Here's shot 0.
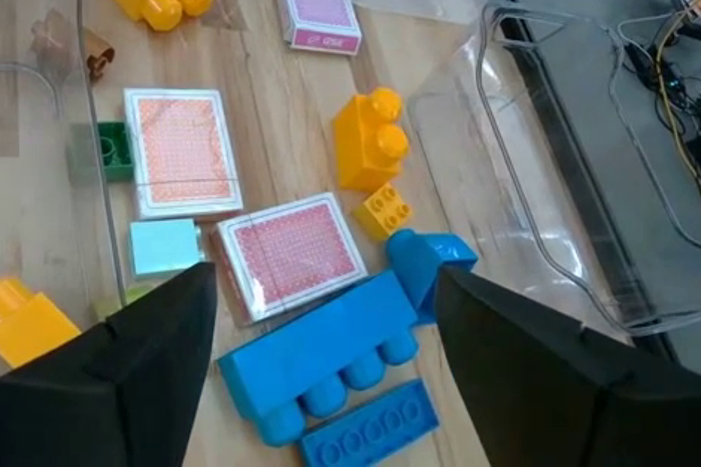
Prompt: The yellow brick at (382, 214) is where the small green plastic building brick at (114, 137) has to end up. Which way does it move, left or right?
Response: Right

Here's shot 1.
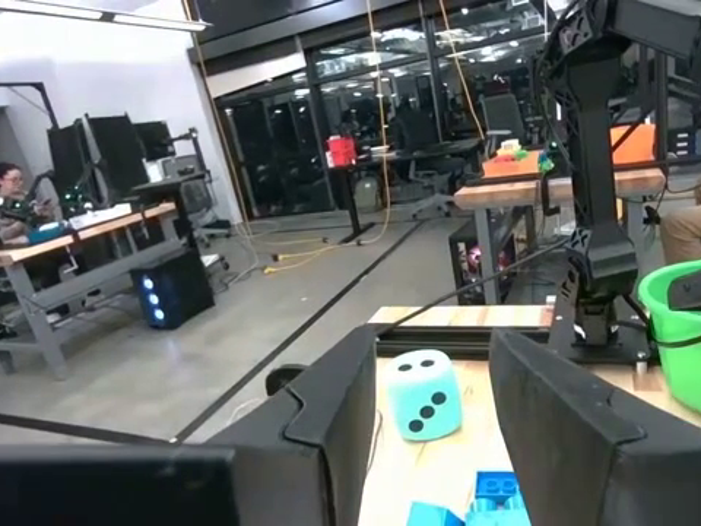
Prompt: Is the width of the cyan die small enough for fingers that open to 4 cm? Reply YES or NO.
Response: NO

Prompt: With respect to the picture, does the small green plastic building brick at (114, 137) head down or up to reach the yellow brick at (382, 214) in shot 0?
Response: Down

